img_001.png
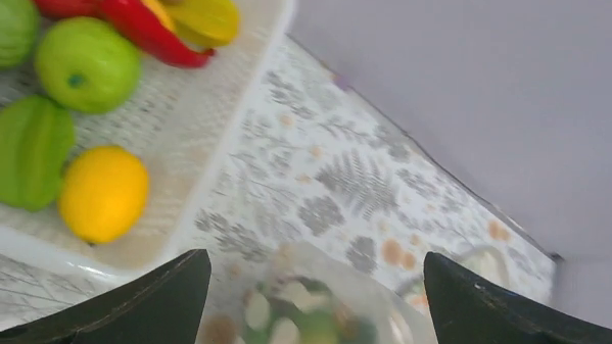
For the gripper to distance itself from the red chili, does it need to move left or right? right
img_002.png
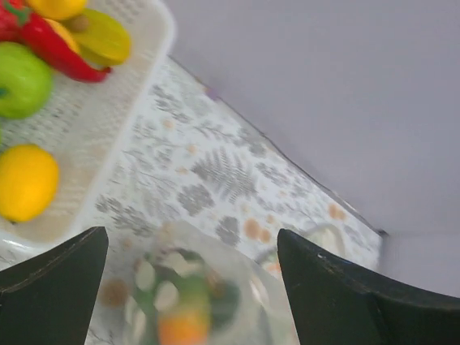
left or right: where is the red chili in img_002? left
